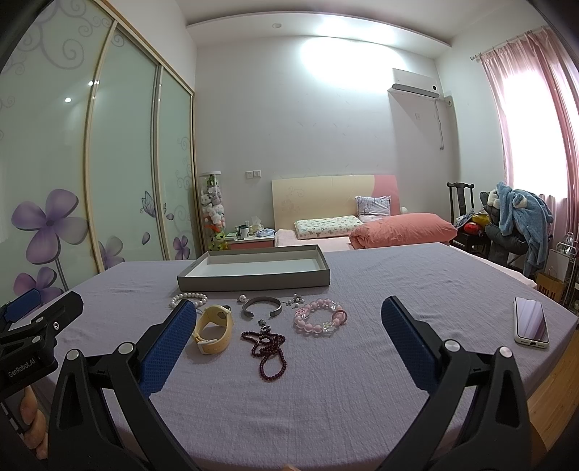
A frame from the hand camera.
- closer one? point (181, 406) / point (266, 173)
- point (181, 406)
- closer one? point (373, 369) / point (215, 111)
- point (373, 369)
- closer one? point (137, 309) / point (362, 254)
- point (137, 309)
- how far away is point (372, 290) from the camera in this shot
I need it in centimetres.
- approximately 38.7 cm
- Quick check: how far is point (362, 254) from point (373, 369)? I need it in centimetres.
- approximately 42.9 cm
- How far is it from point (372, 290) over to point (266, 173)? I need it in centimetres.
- approximately 217.8 cm
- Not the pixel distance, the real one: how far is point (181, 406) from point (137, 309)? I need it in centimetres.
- approximately 27.1 cm
